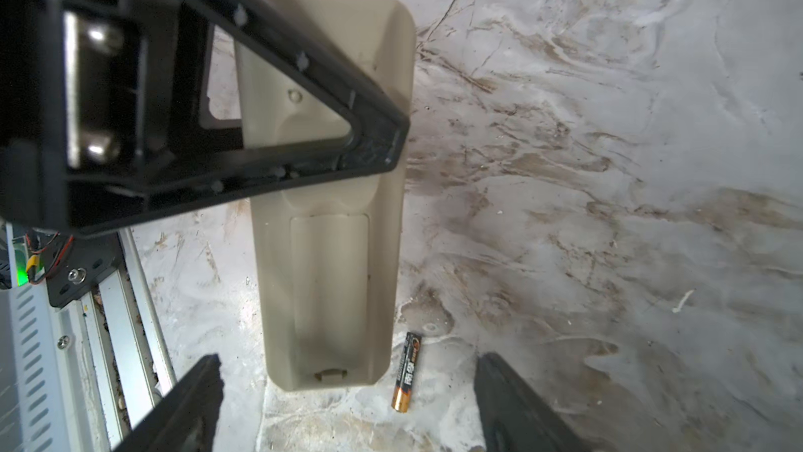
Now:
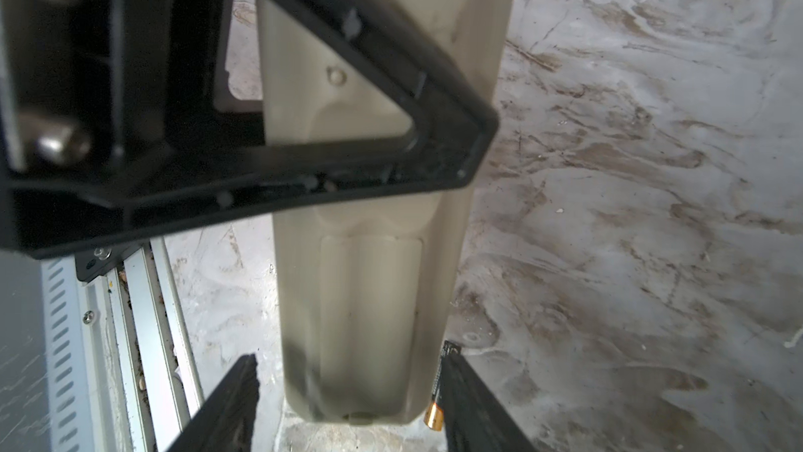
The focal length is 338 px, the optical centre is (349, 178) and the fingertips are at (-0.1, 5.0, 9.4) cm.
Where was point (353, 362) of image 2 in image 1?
[322, 321]
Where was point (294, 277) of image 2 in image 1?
[270, 255]
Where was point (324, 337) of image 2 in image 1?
[297, 300]
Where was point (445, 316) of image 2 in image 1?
[394, 295]
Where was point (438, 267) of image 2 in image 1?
[382, 238]
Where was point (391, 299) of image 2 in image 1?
[348, 267]
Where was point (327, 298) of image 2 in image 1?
[297, 267]
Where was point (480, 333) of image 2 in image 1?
[437, 323]
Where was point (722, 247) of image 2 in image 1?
[626, 235]
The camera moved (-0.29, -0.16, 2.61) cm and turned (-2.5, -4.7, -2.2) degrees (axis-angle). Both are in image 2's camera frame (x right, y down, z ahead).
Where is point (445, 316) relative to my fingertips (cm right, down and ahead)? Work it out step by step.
Same point in image 1: (394, 295)
Lens distortion: small
Without the rotation = (394, 295) rotated by (2.5, 4.7, 2.2) degrees = (417, 282)
Disparity in y = 282 − 316 = -34 px
Pixels from centre = 282 − 178 = 104 px
Depth = (focal length × move down − pixels from centre × move ahead) ÷ disparity = (338 × (-0.16) − 104 × 2.61) ÷ (-34) = (-54.08 − 271.44) ÷ (-34) = -325.52 ÷ (-34) = 9.6 cm
Right of the camera ≈ 2.7 cm
Down from the camera ≈ 3.7 cm
Offset = (right, down, depth) − fingertips = (2.7, 3.7, 9.6) − (-0.1, 5.0, 9.4) = (2.8, -1.3, 0.2) cm
Between the fingers? maybe
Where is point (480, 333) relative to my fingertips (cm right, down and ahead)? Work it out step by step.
Same point in image 1: (437, 323)
Lens distortion: small
Without the rotation = (437, 323) rotated by (2.5, 4.7, 2.2) degrees = (460, 313)
Disparity in x = 460 − 480 = -20 px
Pixels from centre = 460 − 349 = 111 px
Depth = (focal length × move right − pixels from centre × move ahead) ÷ disparity = (338 × (-0.29) − 111 × 2.61) ÷ (-20) = (-98.02 − 289.71) ÷ (-20) = -387.73 ÷ (-20) = 19.4 cm
Right of the camera ≈ 7.5 cm
Down from the camera ≈ 8.3 cm
Offset = (right, down, depth) − fingertips = (7.5, 8.3, 19.4) − (-0.1, 5.0, 9.4) = (7.6, 3.3, 10.0) cm
Between the fingers? no
